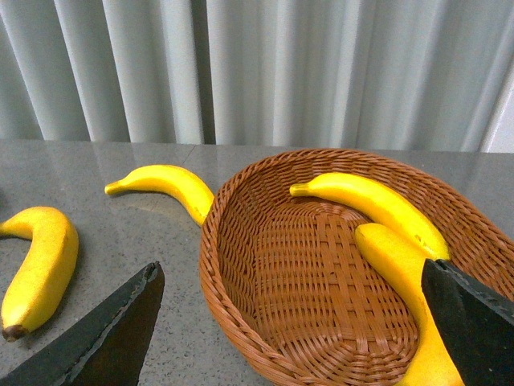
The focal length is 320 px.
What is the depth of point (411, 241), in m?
0.305
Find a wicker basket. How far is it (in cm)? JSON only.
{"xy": [307, 311], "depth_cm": 27.3}
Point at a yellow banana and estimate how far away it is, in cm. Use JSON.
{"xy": [382, 204], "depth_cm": 35.5}
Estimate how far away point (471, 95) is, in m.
0.599
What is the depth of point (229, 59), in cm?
57.5
